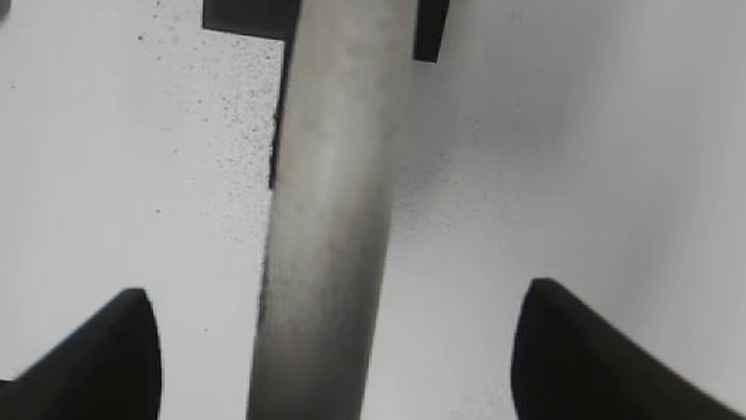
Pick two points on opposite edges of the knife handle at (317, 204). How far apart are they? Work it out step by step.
True size ~ 1.8 cm
Edges: (272, 198), (390, 214)
Apparent size = sqrt((390 - 272)**2 + (214 - 198)**2) = 119 px
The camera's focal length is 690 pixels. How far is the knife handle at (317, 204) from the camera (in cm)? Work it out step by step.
Depth = focal length * true size / apparent size = 690 * 1.8 / 119 = 10.4 cm
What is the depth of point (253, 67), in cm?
23.8
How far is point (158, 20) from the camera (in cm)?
23.0
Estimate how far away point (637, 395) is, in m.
0.084
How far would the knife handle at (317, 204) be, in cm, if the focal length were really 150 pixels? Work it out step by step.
Depth = focal length * true size / apparent size = 150 * 1.8 / 119 = 2.3 cm
